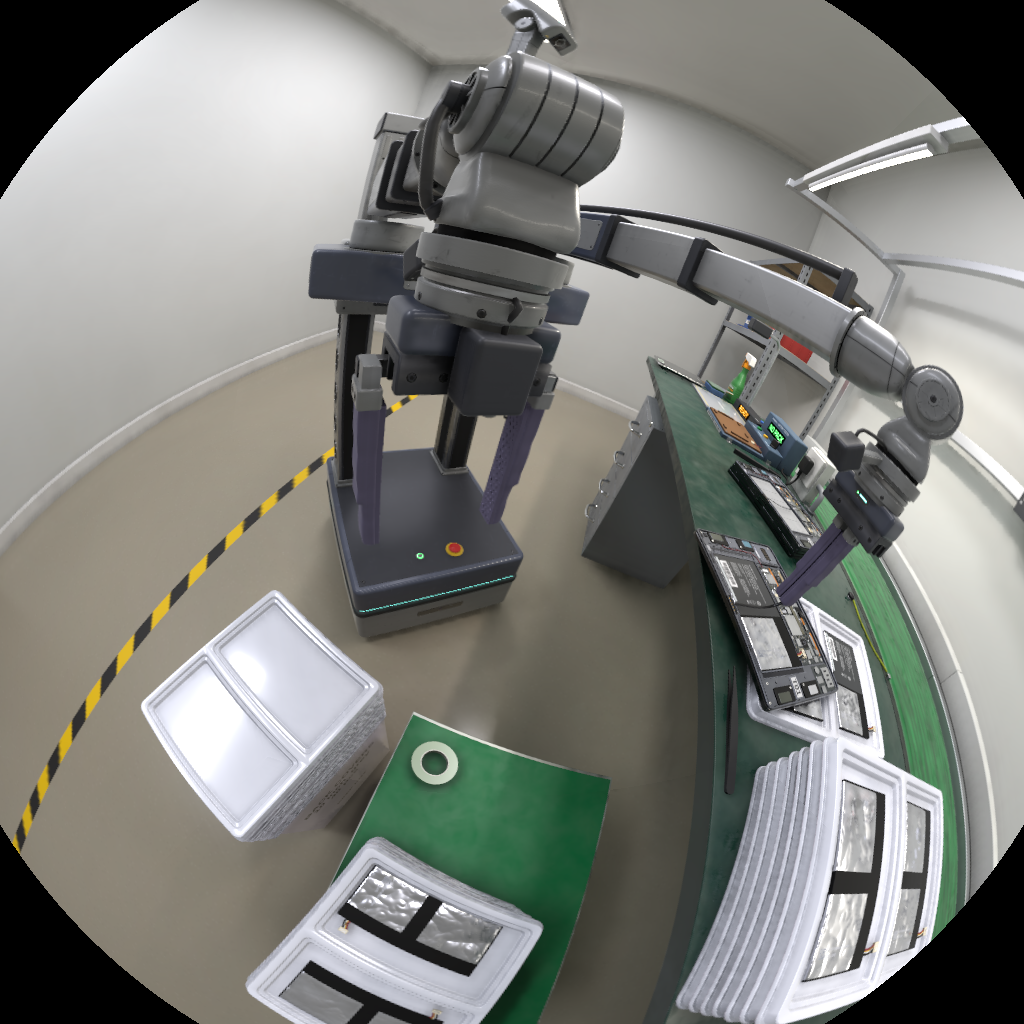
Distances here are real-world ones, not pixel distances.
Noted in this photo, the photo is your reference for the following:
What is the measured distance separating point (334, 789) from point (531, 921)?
409mm

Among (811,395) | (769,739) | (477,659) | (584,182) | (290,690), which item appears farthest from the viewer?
(811,395)

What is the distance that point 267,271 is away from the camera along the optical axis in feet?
5.104

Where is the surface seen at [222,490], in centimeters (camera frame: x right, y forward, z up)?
(-118.6, 114.9, 8.8)

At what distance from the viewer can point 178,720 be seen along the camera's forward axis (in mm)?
257

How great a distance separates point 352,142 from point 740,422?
297.8 centimetres

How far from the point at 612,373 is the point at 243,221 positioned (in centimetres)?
281.0

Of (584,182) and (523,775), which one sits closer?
(584,182)

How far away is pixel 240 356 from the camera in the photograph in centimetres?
171.9

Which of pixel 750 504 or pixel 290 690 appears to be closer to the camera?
pixel 290 690

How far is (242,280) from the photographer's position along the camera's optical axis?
1.416m

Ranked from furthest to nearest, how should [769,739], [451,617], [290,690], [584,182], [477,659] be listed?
[451,617] → [477,659] → [290,690] → [769,739] → [584,182]

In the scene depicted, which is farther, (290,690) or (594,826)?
(594,826)

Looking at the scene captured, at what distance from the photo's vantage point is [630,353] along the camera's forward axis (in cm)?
251.7

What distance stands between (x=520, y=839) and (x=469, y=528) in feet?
2.622

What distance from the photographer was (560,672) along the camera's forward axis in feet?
3.421

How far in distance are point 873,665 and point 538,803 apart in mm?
577

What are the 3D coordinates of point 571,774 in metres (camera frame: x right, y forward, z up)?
(0.093, 0.458, -0.412)

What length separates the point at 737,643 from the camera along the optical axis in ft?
1.020

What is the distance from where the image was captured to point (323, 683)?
379 millimetres

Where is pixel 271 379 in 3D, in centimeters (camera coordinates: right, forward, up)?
(-155.1, 186.6, 85.4)

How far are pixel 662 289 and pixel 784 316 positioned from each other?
2529mm

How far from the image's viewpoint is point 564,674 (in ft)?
3.414
